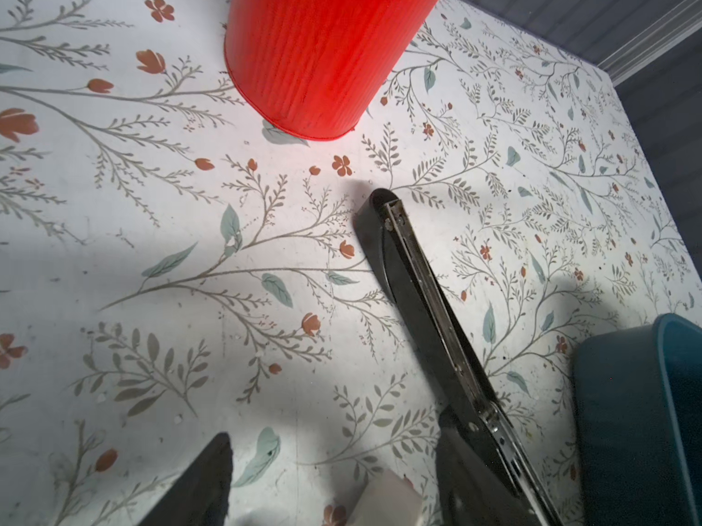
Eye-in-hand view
I want a half-size crop that excludes the blue tray located at [676, 447]. Which half do I discard, right or left?

right

Would the blue tray located at [676, 447] be in the half of this photo touching the neighbouring image if the neighbour went on the right?

yes

